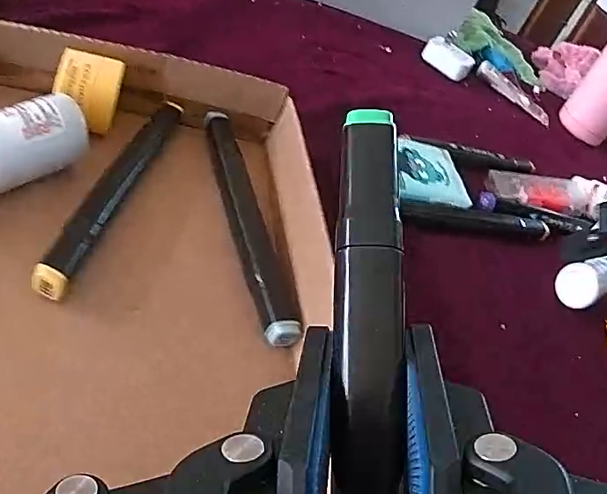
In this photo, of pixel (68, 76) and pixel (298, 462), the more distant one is pixel (68, 76).
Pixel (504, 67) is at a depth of 58.0 cm.
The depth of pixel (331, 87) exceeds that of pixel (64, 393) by 22.9 cm.
